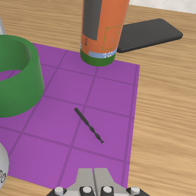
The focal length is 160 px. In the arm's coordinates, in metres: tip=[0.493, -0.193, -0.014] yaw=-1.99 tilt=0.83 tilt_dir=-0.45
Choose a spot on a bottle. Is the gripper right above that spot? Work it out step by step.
Bottle: pixel (102, 29)
Spot straight below the gripper: (87, 187)
Gap right in the picture ≈ 0.019 m
Gap up in the picture ≈ 0.174 m
Picture right, in the arm's axes = (cos(yaw), sin(yaw)) = (cos(-1.99), sin(-1.99)) = (-0.407, -0.913)
Picture up, in the arm's axes = (-sin(yaw), cos(yaw)) = (0.913, -0.407)
Move = gap right × picture right + gap up × picture up = 0.019 × (-0.407, -0.913) + 0.174 × (0.913, -0.407) = (0.151, -0.088) m
Target = tip + move = (0.493, -0.193) + (0.151, -0.088) = (0.644, -0.281) m
Distance to move = √(0.151² + (-0.088)²) = 0.175 m
Lined up (within 0.02 m)? 0.175 ≥ 0.02, so no
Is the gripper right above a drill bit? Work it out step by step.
Drill bit: pixel (87, 123)
Spot straight below the gripper: (87, 187)
Gap right in the picture ≈ 0.002 m
Gap up in the picture ≈ 0.068 m
Picture right, in the arm's axes = (cos(yaw), sin(yaw)) = (cos(-1.99), sin(-1.99)) = (-0.407, -0.913)
Picture up, in the arm's axes = (-sin(yaw), cos(yaw)) = (0.913, -0.407)
Move = gap right × picture right + gap up × picture up = 0.002 × (-0.407, -0.913) + 0.068 × (0.913, -0.407) = (0.061, -0.030) m
Target = tip + move = (0.493, -0.193) + (0.061, -0.030) = (0.554, -0.223) m
Distance to move = √(0.061² + (-0.030)²) = 0.068 m
Lined up (within 0.02 m)? 0.068 ≥ 0.02, so no
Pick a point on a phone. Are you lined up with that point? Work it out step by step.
Phone: pixel (147, 35)
Spot straight below the gripper: (87, 187)
Gap right in the picture ≈ 0.117 m
Gap up in the picture ≈ 0.256 m
Picture right, in the arm's axes = (cos(yaw), sin(yaw)) = (cos(-1.99), sin(-1.99)) = (-0.407, -0.913)
Picture up, in the arm's axes = (-sin(yaw), cos(yaw)) = (0.913, -0.407)
Move = gap right × picture right + gap up × picture up = 0.117 × (-0.407, -0.913) + 0.256 × (0.913, -0.407) = (0.186, -0.211) m
Target = tip + move = (0.493, -0.193) + (0.186, -0.211) = (0.679, -0.404) m
Distance to move = √(0.186² + (-0.211)²) = 0.281 m
Lined up (within 0.02 m)? 0.281 ≥ 0.02, so no
